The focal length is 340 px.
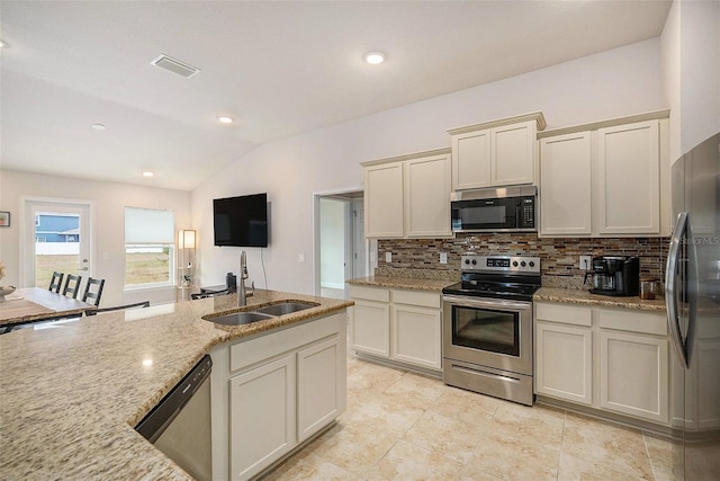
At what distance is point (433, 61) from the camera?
3.01 m

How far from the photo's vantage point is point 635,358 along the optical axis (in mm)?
2314

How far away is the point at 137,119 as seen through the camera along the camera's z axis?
4.29m

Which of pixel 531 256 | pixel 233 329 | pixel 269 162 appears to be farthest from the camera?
pixel 269 162

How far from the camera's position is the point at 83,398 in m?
0.95

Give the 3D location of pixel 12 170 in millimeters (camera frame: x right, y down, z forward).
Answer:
(-4982, -1001, 4898)

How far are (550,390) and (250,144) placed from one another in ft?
16.5

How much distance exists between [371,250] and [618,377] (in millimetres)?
2667

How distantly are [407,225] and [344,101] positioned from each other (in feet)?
5.23

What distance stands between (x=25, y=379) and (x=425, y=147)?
3.62 metres

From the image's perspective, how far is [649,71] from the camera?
2.73 meters

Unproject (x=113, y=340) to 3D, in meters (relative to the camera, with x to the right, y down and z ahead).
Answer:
(-1.07, 0.43, 1.48)

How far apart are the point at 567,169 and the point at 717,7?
3.92ft

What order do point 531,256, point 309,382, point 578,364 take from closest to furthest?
point 309,382 < point 578,364 < point 531,256

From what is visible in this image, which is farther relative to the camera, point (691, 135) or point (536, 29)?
point (536, 29)

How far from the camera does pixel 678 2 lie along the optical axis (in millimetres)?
2191

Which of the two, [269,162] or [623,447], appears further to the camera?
[269,162]

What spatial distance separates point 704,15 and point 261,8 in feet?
9.26

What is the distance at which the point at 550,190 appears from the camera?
2.81 metres

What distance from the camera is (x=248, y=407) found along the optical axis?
174 cm

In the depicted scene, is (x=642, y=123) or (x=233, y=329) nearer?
(x=233, y=329)

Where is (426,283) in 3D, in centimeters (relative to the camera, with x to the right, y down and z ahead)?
(67, 43, 341)

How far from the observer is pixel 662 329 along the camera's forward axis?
7.28ft
